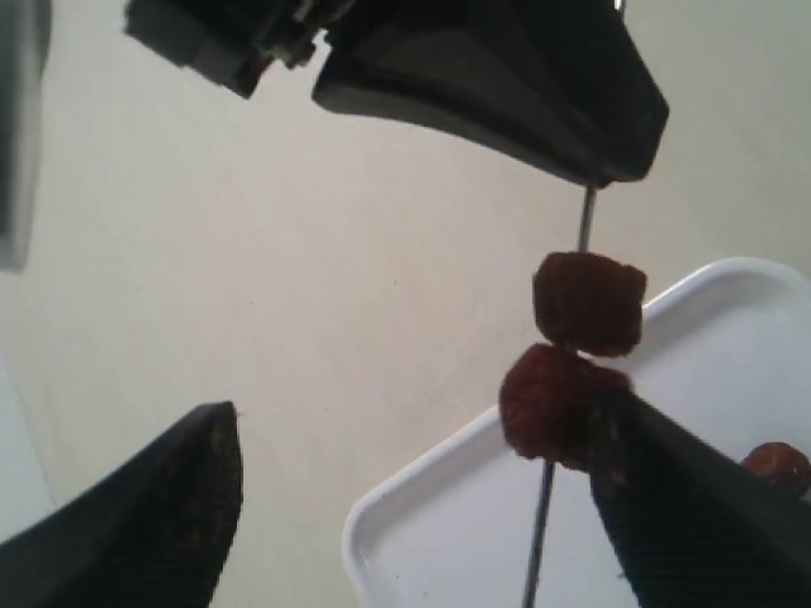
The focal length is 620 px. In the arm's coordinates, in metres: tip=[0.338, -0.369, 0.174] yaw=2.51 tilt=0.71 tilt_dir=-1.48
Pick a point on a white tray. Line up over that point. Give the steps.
White tray: at (437, 537)
Spot straight below the gripper: (615, 402)
Offset right in the image ≈ -0.091 m
Offset up in the image ≈ -0.070 m
Image right, in the arm's axes = (cos(yaw), sin(yaw)) = (cos(2.51), sin(2.51)) = (-0.807, 0.590)
Image up, in the arm's axes = (-sin(yaw), cos(yaw)) = (-0.590, -0.807)
Move = offset right * image right + offset up * image up = -0.091 * (-0.807, 0.590) + (-0.070) * (-0.590, -0.807) = (0.115, 0.003) m
Target = tip + move = (0.338, -0.369) + (0.115, 0.003) = (0.453, -0.366) m
Distance to move = sqrt(0.115^2 + 0.003^2) = 0.115 m
Lined up to begin with (within 0.02 m)? 0.115 >= 0.02, so no
